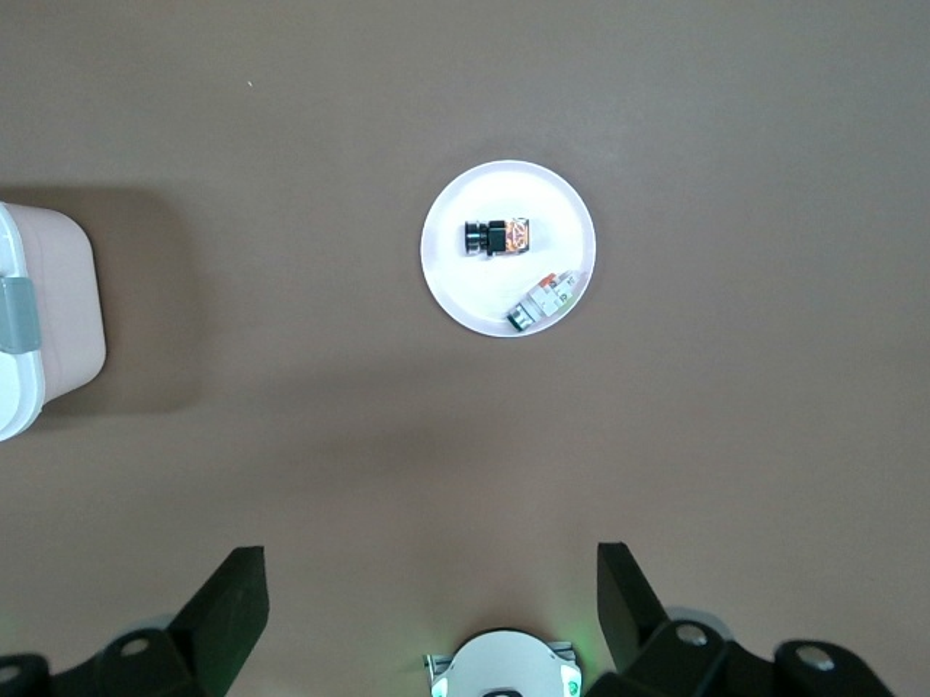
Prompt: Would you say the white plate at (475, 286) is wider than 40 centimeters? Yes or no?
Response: No.

